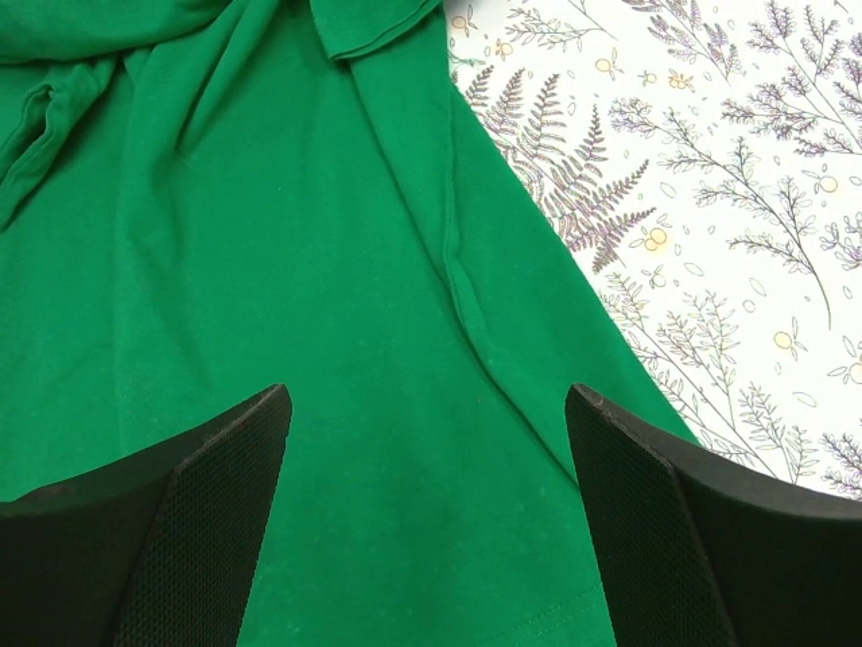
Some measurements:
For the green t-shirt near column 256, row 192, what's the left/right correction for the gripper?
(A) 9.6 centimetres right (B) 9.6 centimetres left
B
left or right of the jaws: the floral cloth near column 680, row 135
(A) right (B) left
A
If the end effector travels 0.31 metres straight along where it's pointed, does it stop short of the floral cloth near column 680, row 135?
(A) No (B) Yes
A
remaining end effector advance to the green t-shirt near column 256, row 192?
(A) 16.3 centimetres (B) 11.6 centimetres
A
